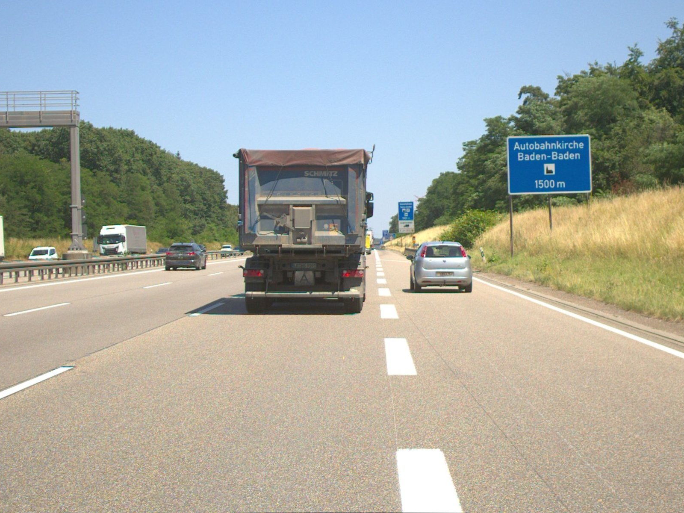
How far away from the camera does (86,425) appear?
12.3 metres

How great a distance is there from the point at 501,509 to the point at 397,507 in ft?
1.91

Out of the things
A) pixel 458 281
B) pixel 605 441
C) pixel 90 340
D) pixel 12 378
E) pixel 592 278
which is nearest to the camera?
pixel 605 441

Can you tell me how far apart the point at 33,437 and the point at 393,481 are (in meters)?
3.42

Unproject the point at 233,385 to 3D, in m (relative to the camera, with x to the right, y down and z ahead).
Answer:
(-1.14, 1.35, 15.35)

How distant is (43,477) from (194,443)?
1.82 metres

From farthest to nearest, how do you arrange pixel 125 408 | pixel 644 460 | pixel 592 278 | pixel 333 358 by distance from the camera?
1. pixel 592 278
2. pixel 333 358
3. pixel 125 408
4. pixel 644 460

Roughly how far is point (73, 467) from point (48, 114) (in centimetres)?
6263

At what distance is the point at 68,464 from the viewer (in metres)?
9.95

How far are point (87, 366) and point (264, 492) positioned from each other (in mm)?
9206

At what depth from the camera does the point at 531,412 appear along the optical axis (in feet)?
43.0

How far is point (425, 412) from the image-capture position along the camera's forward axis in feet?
42.9

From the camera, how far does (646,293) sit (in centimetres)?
3330

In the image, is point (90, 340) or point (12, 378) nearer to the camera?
point (12, 378)

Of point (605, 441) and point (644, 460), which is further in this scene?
point (605, 441)

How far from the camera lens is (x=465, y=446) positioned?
35.7 ft

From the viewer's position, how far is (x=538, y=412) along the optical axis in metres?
13.1

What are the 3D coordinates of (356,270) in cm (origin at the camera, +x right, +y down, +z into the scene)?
(29, 28, 2873)

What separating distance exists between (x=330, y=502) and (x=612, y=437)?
3.63 meters

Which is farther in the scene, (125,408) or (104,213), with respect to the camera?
(104,213)

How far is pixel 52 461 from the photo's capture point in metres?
10.1

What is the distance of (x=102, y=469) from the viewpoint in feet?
32.1

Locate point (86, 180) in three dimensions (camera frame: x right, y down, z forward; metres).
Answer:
(-12.29, -3.62, 70.36)
